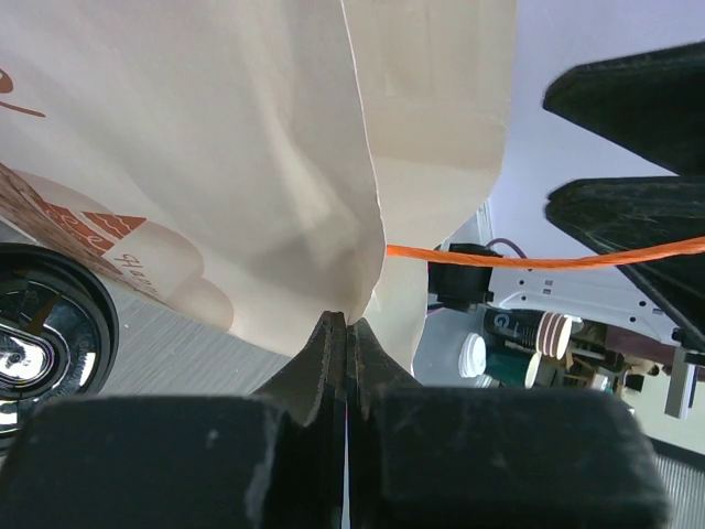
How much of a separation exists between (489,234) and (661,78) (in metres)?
0.816

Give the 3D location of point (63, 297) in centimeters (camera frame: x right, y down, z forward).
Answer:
(-12.3, 1.3, 18.2)

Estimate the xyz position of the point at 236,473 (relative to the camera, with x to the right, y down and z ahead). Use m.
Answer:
(-0.008, 0.015, 0.031)

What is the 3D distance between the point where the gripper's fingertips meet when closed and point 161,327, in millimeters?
257

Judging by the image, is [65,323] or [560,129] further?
[560,129]

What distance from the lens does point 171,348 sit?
36.3 centimetres

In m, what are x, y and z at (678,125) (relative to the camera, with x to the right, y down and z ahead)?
(0.097, -0.042, 0.128)

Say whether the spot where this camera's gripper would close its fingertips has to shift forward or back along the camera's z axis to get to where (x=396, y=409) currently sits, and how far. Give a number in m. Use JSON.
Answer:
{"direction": "back", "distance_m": 0.115}

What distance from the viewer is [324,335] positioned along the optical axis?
117 mm

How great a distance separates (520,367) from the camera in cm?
89.7

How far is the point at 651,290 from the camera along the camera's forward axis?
125mm

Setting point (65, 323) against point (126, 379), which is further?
point (126, 379)

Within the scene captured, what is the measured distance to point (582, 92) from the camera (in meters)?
0.124

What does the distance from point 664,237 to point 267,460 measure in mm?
113

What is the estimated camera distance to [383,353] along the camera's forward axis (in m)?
0.103

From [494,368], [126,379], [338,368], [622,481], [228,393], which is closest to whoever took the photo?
[622,481]

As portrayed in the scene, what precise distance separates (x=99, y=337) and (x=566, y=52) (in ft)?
2.264

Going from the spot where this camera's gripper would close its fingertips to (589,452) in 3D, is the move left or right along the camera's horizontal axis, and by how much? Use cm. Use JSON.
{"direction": "right", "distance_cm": 2.1}

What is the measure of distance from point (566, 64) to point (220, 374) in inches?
24.90

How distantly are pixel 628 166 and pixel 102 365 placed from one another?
0.758 metres

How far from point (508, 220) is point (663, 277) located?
2.580ft

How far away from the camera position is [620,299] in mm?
442

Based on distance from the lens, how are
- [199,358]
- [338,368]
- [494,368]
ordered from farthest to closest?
[494,368]
[199,358]
[338,368]

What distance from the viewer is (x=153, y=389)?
0.356m

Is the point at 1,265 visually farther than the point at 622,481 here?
Yes

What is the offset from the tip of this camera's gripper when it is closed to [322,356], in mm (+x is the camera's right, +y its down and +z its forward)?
(-4, 2, -49)

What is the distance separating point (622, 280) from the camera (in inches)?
17.64
